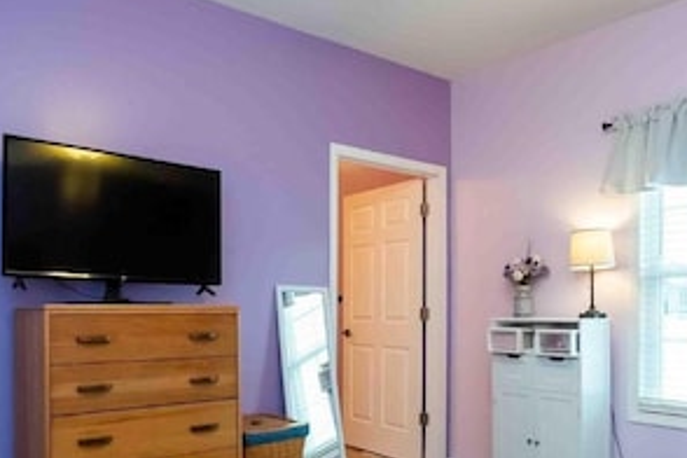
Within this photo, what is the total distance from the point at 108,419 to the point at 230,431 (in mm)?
556

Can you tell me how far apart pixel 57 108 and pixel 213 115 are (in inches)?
31.0

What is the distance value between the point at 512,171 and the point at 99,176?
2557 millimetres

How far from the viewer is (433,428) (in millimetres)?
4207

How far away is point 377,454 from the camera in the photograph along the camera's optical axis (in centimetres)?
456

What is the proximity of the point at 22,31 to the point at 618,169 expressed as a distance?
9.86 ft

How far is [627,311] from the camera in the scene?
344 centimetres

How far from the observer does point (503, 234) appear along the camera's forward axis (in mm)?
4114

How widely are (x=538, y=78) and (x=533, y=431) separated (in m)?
2.12

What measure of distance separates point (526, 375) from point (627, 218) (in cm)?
101

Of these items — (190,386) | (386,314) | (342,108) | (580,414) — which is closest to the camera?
(190,386)

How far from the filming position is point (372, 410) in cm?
463

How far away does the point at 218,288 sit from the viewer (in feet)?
10.6

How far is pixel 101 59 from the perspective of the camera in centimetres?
300

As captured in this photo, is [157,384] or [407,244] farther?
[407,244]

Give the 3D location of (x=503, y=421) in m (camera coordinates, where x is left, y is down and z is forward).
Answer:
(-0.92, 1.13, 3.53)

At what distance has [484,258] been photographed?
4216mm

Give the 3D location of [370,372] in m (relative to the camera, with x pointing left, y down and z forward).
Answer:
(-0.20, 1.13, 4.71)

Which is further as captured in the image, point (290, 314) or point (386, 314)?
point (386, 314)

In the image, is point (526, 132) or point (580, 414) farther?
point (526, 132)

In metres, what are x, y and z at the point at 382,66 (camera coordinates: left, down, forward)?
(-0.23, -0.99, 4.18)

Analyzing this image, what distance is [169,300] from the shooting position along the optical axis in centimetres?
303

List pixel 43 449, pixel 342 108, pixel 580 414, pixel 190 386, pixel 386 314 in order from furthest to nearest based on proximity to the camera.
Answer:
pixel 386 314 → pixel 342 108 → pixel 580 414 → pixel 190 386 → pixel 43 449
